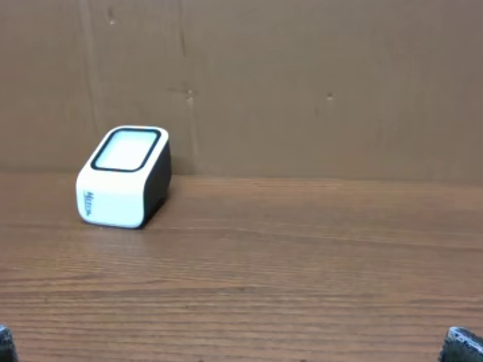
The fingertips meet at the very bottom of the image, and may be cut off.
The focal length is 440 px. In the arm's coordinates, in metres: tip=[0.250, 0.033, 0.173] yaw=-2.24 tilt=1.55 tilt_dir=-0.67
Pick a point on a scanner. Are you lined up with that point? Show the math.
Scanner: pixel (123, 178)
Going straight down, the gripper lands: below the picture
Error right in the picture ≈ -0.125 m
Error up in the picture ≈ 0.392 m
Picture right, in the arm's axes = (cos(yaw), sin(yaw)) = (cos(-2.24), sin(-2.24)) = (-0.620, -0.784)
Picture up, in the arm's axes = (-sin(yaw), cos(yaw)) = (0.784, -0.620)
Move = error right × picture right + error up × picture up = -0.125 × (-0.620, -0.784) + 0.392 × (0.784, -0.620) = (0.385, -0.145) m
Target = tip + move = (0.250, 0.033) + (0.385, -0.145) = (0.635, -0.112) m
Distance to move = √(0.385² + (-0.145)²) = 0.411 m
Lined up (within 0.02 m)? 0.411 ≥ 0.02, so no
